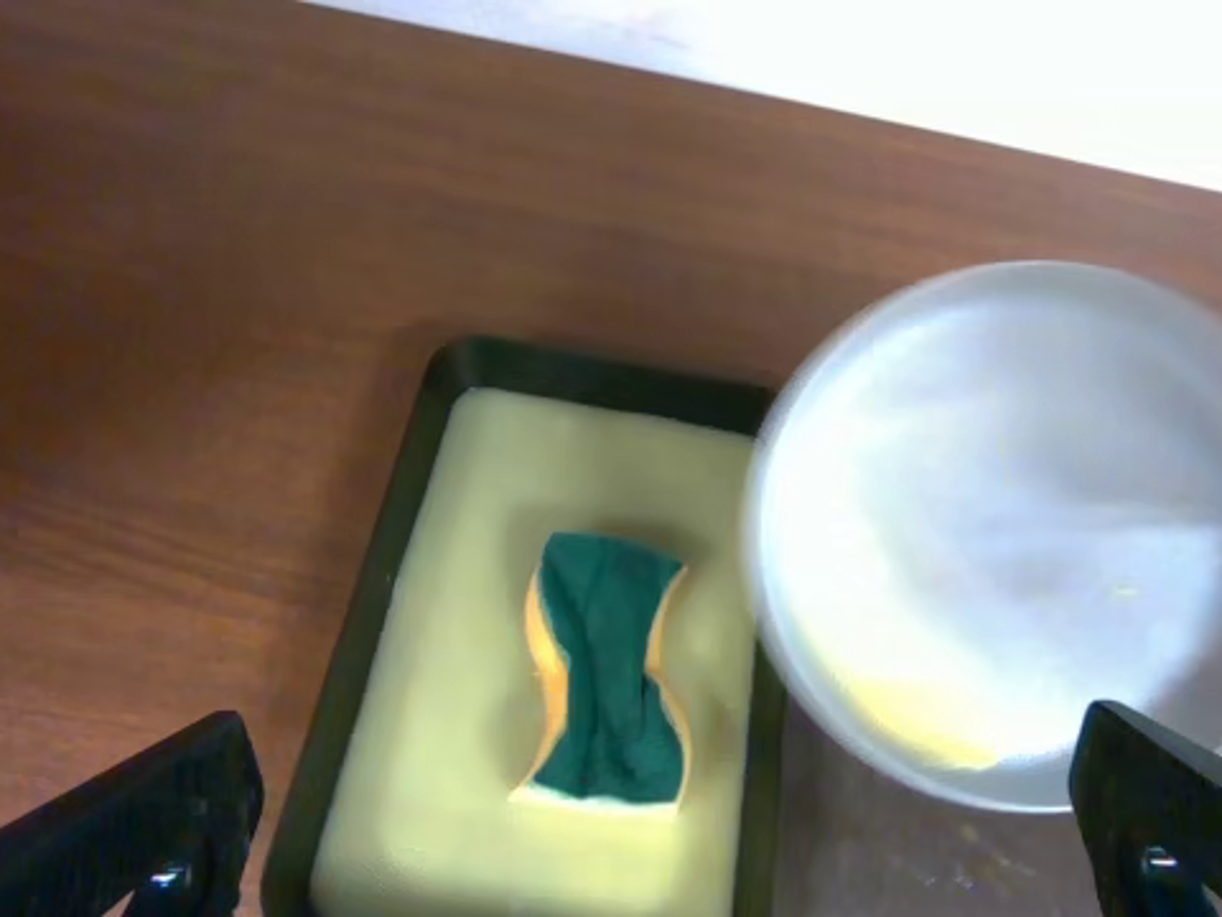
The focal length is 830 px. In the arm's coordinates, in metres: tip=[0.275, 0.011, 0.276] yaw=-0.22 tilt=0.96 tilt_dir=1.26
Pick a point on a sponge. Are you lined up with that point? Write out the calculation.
Sponge: at (614, 747)
Spot straight below the gripper: (584, 865)
Gap right in the image ≈ 0.009 m
Gap up in the image ≈ 0.042 m
Image right, in the arm's axes = (cos(yaw), sin(yaw)) = (cos(-0.22), sin(-0.22)) = (0.976, -0.218)
Image up, in the arm's axes = (-sin(yaw), cos(yaw)) = (0.218, 0.976)
Move = gap right × image right + gap up × image up = 0.009 × (0.976, -0.218) + 0.042 × (0.218, 0.976) = (0.018, 0.039) m
Goal = tip + move = (0.275, 0.011) + (0.018, 0.039) = (0.293, 0.050) m
Distance to move = √(0.018² + 0.039²) = 0.043 m
Lined up (within 0.02 m)? 0.043 ≥ 0.02, so no
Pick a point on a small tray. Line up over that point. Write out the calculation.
Small tray: at (479, 360)
Spot straight below the gripper: (584, 865)
Gap right in the image ≈ -0.068 m
Gap up in the image ≈ 0.234 m
Image right, in the arm's axes = (cos(yaw), sin(yaw)) = (cos(-0.22), sin(-0.22)) = (0.976, -0.218)
Image up, in the arm's axes = (-sin(yaw), cos(yaw)) = (0.218, 0.976)
Move = gap right × image right + gap up × image up = -0.068 × (0.976, -0.218) + 0.234 × (0.218, 0.976) = (-0.015, 0.243) m
Goal = tip + move = (0.275, 0.011) + (-0.015, 0.243) = (0.260, 0.254) m
Distance to move = √((-0.015)² + 0.243²) = 0.243 m
Lined up already (within 0.02 m)? 0.243 ≥ 0.02, so no
